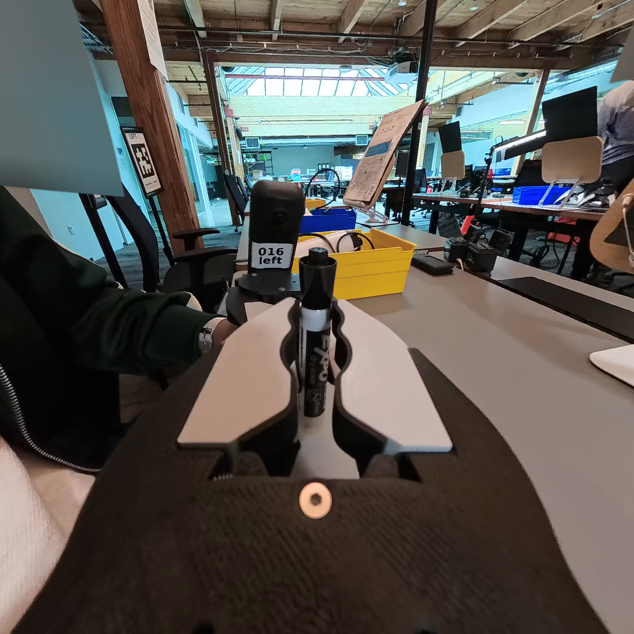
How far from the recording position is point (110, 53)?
4118mm

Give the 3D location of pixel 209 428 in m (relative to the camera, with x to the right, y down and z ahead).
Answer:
(-0.027, 0.028, 0.067)

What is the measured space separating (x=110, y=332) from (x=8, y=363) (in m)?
0.102

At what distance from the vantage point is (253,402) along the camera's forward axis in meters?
0.074

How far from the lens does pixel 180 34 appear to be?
431.1cm

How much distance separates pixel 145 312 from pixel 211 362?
0.301m

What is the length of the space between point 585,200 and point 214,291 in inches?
87.46

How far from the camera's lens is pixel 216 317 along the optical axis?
332mm

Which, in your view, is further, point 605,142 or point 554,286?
point 605,142

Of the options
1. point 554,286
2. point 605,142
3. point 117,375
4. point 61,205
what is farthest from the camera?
point 61,205

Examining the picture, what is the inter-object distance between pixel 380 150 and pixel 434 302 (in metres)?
1.026

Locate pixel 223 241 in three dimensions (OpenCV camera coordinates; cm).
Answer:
(-159.4, -128.4, 454.5)

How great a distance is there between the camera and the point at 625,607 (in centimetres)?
15.3

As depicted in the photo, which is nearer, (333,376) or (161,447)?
(161,447)

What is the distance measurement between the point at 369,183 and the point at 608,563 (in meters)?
1.305

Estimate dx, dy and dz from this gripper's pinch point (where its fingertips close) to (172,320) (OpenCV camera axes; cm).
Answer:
(-18.0, 1.2, 18.6)

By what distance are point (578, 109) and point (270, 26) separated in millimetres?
5274

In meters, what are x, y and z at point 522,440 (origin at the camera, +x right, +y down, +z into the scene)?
(0.193, 0.116, 0.250)

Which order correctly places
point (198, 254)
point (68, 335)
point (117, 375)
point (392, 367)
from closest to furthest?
point (392, 367), point (68, 335), point (117, 375), point (198, 254)

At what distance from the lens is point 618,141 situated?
4.810 ft

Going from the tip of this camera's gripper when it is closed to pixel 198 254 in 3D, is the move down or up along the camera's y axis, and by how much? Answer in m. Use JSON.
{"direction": "up", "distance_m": 0.226}

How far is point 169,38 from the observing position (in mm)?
4330

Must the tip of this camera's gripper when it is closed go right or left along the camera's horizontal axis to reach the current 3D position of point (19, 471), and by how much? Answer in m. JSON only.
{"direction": "left", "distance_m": 0.219}

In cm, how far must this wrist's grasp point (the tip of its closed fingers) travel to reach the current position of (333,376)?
5.0

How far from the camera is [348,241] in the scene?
23.64 inches

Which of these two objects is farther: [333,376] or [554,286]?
[554,286]

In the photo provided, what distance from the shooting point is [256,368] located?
86 mm
